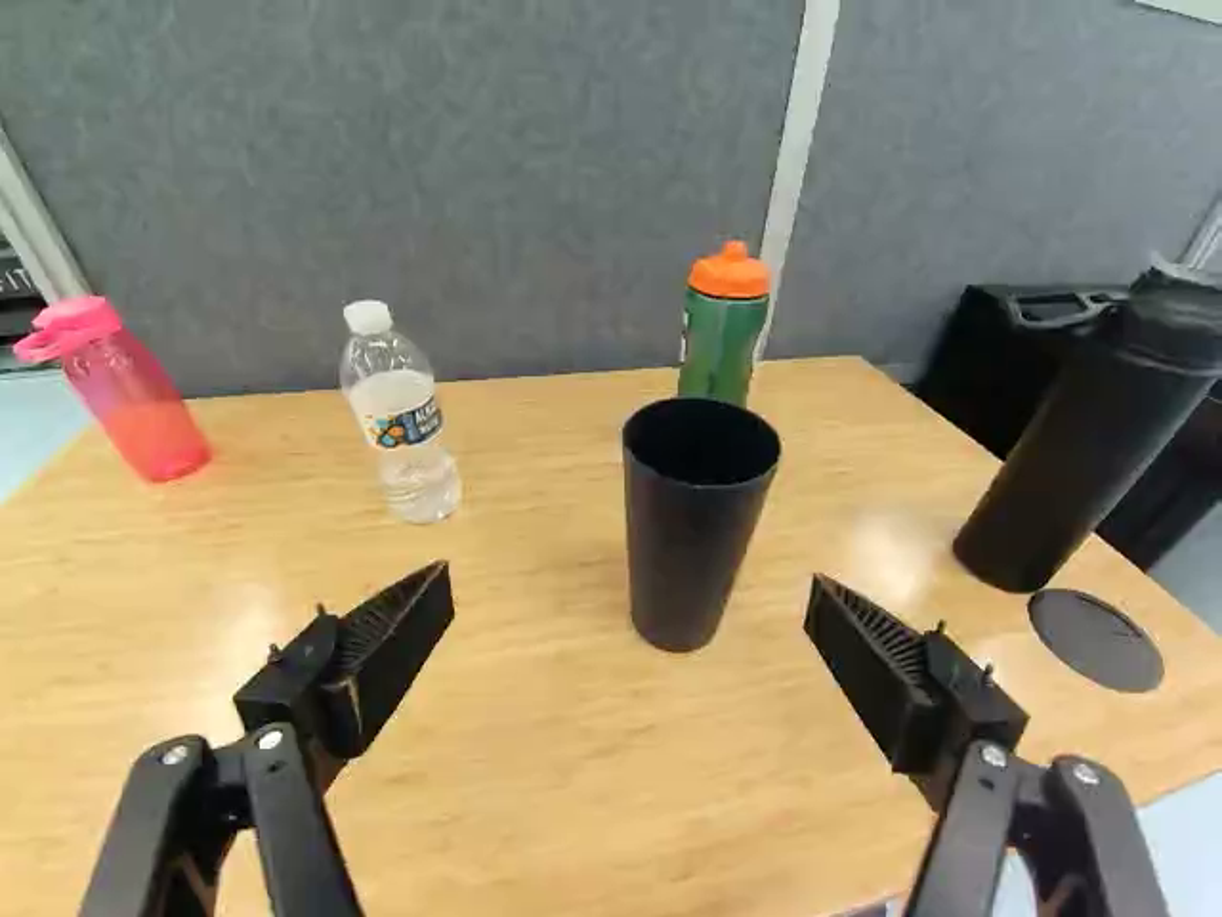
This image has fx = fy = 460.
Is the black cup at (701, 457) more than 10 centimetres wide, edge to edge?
No

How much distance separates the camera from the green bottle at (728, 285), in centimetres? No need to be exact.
37 centimetres

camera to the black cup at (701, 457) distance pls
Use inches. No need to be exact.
12 inches

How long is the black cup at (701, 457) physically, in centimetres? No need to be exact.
17 centimetres

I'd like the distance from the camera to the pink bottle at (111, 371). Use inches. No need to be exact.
15 inches

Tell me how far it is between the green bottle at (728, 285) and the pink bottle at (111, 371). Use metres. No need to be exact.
0.53 metres

